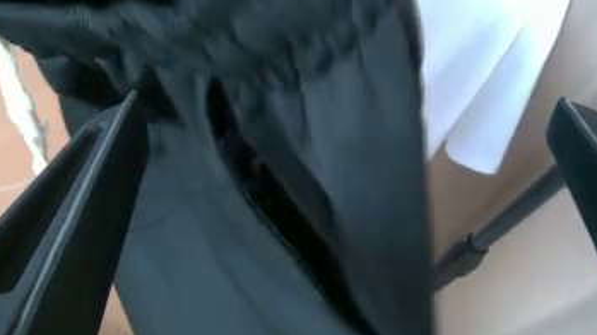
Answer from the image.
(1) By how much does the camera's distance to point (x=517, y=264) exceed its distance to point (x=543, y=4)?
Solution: 23.7 cm
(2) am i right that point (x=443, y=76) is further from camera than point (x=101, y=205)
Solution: yep
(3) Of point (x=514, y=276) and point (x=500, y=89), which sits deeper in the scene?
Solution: point (x=514, y=276)
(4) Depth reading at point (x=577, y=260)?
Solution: 76.2 cm
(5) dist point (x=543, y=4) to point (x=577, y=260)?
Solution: 37.2 cm
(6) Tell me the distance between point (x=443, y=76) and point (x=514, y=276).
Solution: 35.6 cm
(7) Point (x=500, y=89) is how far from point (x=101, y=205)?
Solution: 64.8 cm
